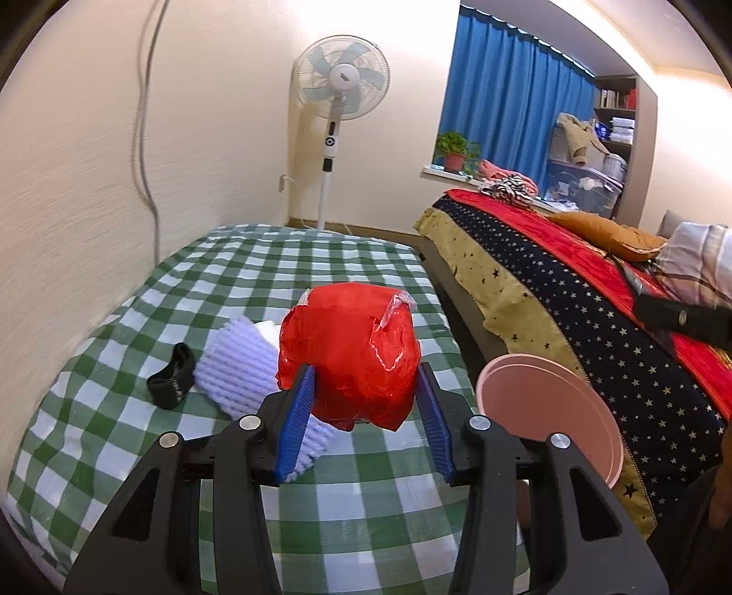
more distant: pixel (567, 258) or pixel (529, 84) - Pixel (529, 84)
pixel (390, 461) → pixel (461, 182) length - 66.8 inches
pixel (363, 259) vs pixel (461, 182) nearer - Pixel (363, 259)
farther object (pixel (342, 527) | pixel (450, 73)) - Pixel (450, 73)
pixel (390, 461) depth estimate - 7.9 inches
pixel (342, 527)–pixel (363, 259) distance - 18.2 inches
